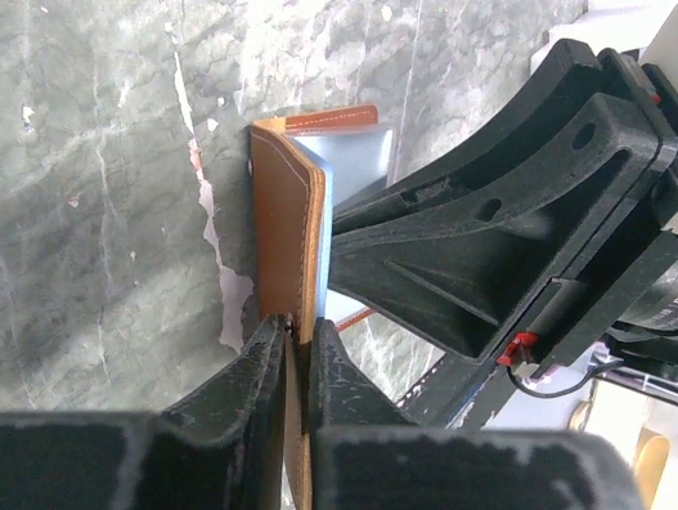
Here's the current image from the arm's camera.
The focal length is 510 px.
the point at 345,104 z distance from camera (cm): 22.6
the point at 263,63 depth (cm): 18.6
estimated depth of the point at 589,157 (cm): 13.2
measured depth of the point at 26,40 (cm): 12.6
